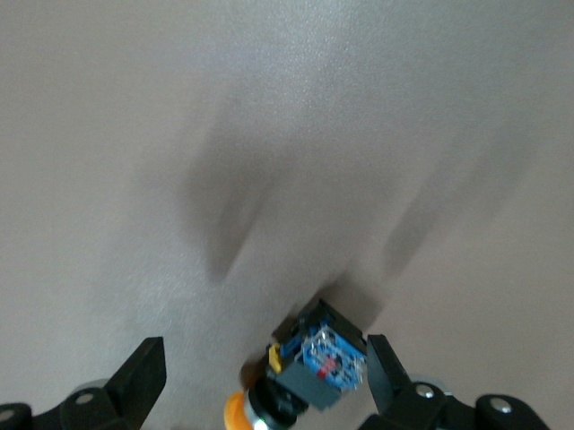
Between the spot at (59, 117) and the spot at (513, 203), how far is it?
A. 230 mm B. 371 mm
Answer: A
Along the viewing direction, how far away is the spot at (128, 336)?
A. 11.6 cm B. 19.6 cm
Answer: B
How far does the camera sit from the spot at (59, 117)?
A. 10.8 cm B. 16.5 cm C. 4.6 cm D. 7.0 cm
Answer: B
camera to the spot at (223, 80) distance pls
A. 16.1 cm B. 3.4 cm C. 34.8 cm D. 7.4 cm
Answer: A
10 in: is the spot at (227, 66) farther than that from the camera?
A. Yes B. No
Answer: B
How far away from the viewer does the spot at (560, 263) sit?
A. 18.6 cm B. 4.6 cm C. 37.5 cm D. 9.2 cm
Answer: A
